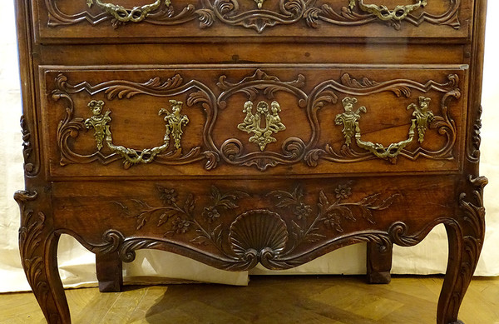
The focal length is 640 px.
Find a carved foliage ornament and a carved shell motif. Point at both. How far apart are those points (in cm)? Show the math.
Carved foliage ornament: at (256, 222), depth ≈ 148.1 cm
Carved shell motif: at (258, 234), depth ≈ 149.2 cm
Difference in the image plane ≈ 2.8 cm
Depth difference = 149.2 − 148.1 = 1.1 cm
Total distance = √(difference in the image plane² + depth difference²) = √(2.8² + 1.1²) = 3.0 cm
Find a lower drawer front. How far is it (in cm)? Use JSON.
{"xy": [249, 119], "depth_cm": 141.7}
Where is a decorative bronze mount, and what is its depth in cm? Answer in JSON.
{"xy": [130, 152], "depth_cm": 141.4}
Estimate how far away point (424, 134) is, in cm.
145.1
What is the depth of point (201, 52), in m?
1.410
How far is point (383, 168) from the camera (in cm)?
146.2
